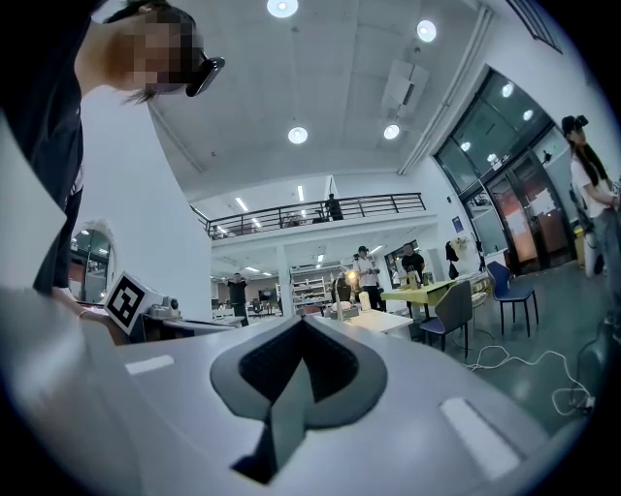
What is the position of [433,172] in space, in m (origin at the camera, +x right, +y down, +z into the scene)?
(4.295, -2.432, 3.764)

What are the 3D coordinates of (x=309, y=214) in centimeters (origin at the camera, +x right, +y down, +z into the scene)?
(8.3, -92.5, 445.6)

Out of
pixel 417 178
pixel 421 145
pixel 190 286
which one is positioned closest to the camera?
pixel 190 286

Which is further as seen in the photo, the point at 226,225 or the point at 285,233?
the point at 226,225

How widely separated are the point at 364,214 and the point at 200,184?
6.163 m

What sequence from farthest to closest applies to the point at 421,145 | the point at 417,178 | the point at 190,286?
the point at 417,178 > the point at 421,145 > the point at 190,286

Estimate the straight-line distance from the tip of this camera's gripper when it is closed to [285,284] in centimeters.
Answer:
372.6

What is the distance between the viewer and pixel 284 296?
3561 mm

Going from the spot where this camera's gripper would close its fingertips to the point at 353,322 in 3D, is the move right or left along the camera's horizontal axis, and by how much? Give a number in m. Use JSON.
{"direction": "right", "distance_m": 0.353}

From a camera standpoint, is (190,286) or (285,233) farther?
(285,233)

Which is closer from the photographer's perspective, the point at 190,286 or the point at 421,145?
the point at 190,286

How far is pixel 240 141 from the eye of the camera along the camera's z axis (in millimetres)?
4119

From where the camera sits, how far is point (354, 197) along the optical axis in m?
4.703

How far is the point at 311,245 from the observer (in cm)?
447.3

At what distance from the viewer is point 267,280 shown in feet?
27.062

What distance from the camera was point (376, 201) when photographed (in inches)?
180.15

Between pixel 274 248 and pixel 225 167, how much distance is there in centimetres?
380.1

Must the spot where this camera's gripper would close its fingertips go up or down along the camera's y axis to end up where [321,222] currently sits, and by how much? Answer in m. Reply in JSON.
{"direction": "up", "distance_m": 0.731}

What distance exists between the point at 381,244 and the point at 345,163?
3509 millimetres

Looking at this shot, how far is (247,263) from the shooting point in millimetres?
5666

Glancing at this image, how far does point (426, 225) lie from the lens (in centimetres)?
417.9

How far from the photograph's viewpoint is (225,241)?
401.9cm

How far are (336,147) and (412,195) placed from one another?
336.8 cm

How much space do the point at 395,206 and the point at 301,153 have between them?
3.830 meters

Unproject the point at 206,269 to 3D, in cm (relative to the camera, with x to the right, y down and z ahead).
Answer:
(-157.1, 39.8, 203.6)

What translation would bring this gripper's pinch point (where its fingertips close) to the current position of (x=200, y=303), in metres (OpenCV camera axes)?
(-1.491, 0.787, 1.630)

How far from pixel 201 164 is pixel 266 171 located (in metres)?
2.624
